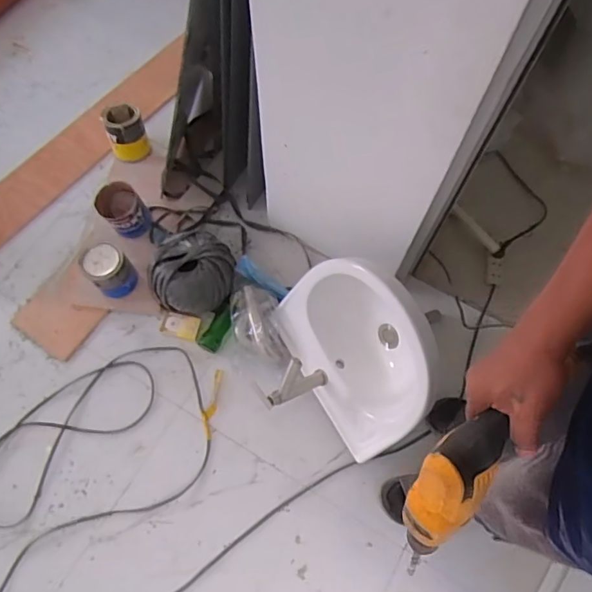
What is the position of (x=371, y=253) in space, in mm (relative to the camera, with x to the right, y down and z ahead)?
(181, -102, 1199)

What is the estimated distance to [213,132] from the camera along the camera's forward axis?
56.47 inches

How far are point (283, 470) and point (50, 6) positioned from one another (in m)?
1.54

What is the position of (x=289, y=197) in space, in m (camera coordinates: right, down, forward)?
(-0.014, -0.227, 1.160)

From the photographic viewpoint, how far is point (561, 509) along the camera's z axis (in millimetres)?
510

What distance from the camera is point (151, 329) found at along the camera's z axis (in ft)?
4.10

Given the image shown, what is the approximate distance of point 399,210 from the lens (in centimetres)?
101.1

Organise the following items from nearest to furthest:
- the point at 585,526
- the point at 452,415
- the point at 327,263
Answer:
1. the point at 585,526
2. the point at 327,263
3. the point at 452,415

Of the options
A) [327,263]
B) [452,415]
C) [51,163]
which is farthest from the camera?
[51,163]

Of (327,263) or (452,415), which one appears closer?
(327,263)

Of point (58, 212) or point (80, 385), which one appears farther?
point (58, 212)

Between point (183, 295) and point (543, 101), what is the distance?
1.03 meters

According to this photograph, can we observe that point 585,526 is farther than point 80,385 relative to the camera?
No

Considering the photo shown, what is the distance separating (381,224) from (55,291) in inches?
32.58

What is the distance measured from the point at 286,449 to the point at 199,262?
1.570 ft

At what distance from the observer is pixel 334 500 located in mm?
1121

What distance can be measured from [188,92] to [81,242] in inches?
19.96

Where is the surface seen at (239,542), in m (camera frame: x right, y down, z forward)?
(-0.123, 0.532, 1.083)

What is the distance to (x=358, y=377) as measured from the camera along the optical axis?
112.8 centimetres

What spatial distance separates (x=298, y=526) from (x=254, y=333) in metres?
0.44

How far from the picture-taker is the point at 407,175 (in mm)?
930

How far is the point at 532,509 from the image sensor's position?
0.58m

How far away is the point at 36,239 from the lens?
4.517 feet
